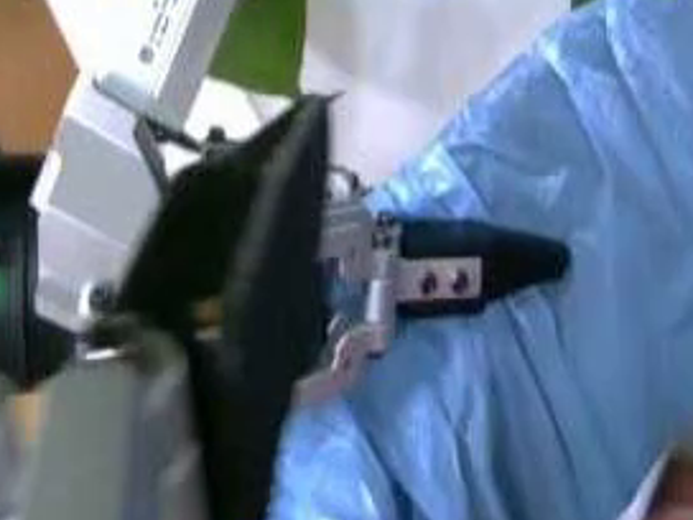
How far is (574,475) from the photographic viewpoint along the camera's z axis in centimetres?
27.5

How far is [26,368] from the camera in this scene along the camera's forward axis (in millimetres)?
219

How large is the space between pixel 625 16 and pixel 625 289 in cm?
6.9

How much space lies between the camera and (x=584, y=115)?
0.801 ft

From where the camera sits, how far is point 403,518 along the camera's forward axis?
0.802 ft

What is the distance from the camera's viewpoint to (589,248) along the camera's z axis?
0.857ft

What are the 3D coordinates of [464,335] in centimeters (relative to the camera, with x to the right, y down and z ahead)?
(3.8, 1.8, 26.3)

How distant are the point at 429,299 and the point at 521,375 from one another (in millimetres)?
41

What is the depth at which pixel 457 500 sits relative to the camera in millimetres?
254

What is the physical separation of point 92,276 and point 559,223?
0.457 feet

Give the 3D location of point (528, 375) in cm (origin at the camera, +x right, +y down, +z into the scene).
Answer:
(6.0, 2.8, 27.0)

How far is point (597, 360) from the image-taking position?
26.8 centimetres

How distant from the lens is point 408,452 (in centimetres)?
24.7

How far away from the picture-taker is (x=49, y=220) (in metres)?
0.21

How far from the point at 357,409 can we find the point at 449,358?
0.03 meters

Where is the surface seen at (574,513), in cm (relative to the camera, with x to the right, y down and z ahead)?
(7.7, 6.4, 27.7)
